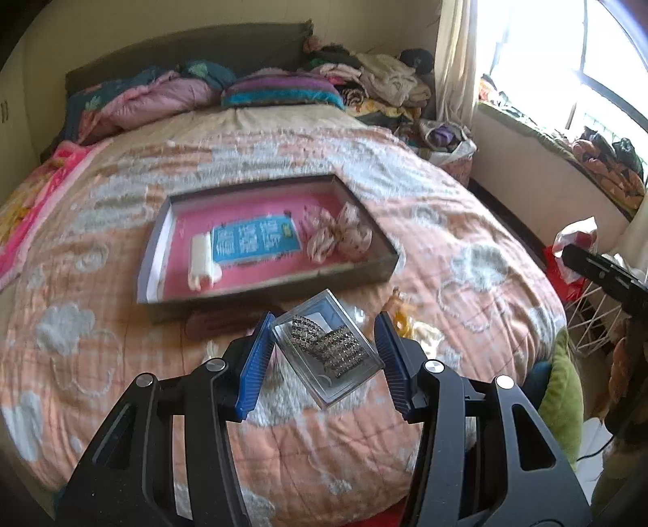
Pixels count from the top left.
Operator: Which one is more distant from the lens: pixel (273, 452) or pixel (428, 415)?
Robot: Pixel (273, 452)
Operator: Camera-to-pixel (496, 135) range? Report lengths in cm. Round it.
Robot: 127 centimeters
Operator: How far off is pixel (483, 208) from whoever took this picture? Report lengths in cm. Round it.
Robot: 49 centimeters
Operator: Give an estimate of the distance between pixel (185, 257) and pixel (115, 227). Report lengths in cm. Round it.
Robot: 20 centimeters
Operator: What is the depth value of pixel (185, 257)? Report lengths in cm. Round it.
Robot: 31 centimeters
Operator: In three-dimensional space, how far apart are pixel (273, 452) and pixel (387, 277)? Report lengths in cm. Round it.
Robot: 24 centimeters
